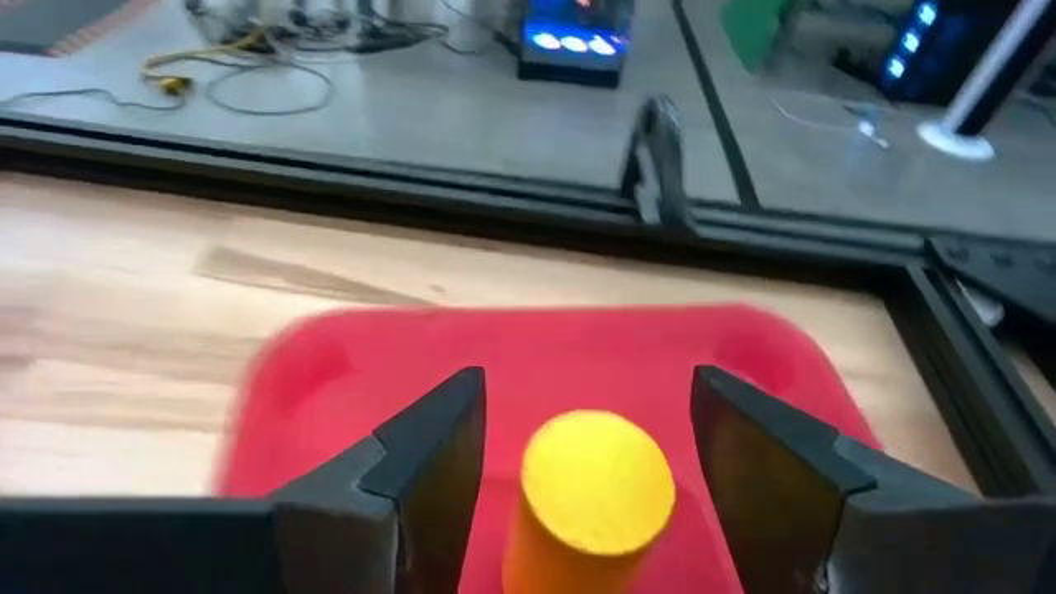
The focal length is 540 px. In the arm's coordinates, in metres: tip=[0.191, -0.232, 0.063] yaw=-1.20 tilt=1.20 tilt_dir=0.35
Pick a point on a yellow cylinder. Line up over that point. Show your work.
Yellow cylinder: at (596, 505)
Spot straight below the gripper: (557, 536)
Offset right in the image ~ 0.001 m
Offset up in the image ~ -0.023 m (measured parallel to the ground, though from here the point appears above the landing spot)
Image right, in the arm's axes = (cos(yaw), sin(yaw)) = (cos(-1.20), sin(-1.20)) = (0.362, -0.932)
Image up, in the arm's axes = (-sin(yaw), cos(yaw)) = (0.932, 0.362)
Move = offset right * image right + offset up * image up = 0.001 * (0.362, -0.932) + (-0.023) * (0.932, 0.362) = (-0.021, -0.009) m
New position = tip + move = (0.191, -0.232) + (-0.021, -0.009) = (0.170, -0.241) m
Distance to move = sqrt((-0.021)**2 + (-0.009)**2) = 0.023 m
Lined up to begin with (within 0.02 m)? 0.023 >= 0.02, so no
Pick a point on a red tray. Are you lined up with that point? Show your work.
Red tray: at (347, 368)
Spot straight below the gripper: (557, 536)
Offset right in the image ~ -0.073 m
Offset up in the image ~ 0.051 m
Image right, in the arm's axes = (cos(yaw), sin(yaw)) = (cos(-1.20), sin(-1.20)) = (0.362, -0.932)
Image up, in the arm's axes = (-sin(yaw), cos(yaw)) = (0.932, 0.362)
Move = offset right * image right + offset up * image up = -0.073 * (0.362, -0.932) + 0.051 * (0.932, 0.362) = (0.021, 0.086) m
New position = tip + move = (0.191, -0.232) + (0.021, 0.086) = (0.212, -0.146) m
Distance to move = sqrt(0.021**2 + 0.086**2) = 0.089 m
Lined up (within 0.02 m)? 0.089 >= 0.02, so no
